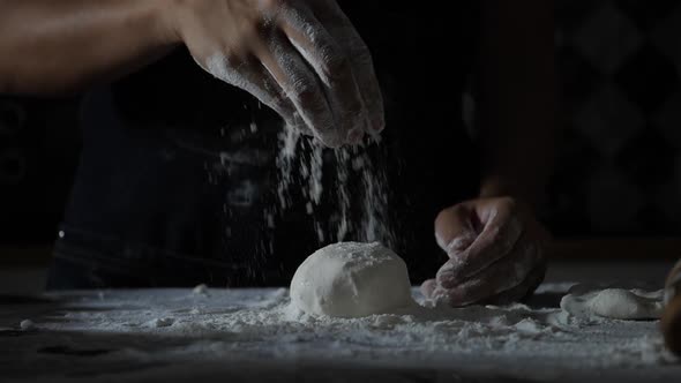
The camera depth at the ball of dough @ (351, 280) is 3.9 feet.
The z-distance from the camera to the surface at (239, 70) is 3.9 feet.
The z-distance from the camera to the surface at (269, 46) is 3.9 feet.
